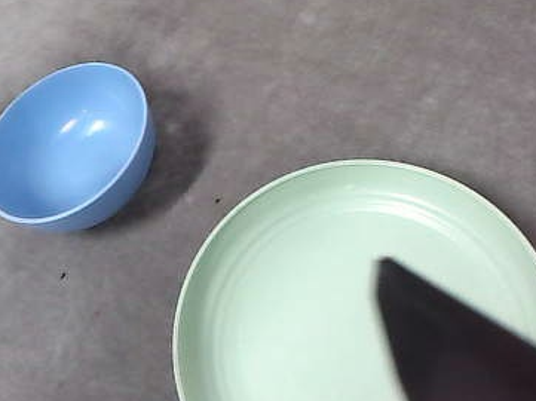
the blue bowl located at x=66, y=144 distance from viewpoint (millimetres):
528
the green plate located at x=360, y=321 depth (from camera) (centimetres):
37
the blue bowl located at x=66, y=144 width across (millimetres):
131
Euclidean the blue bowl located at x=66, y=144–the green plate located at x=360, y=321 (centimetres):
26
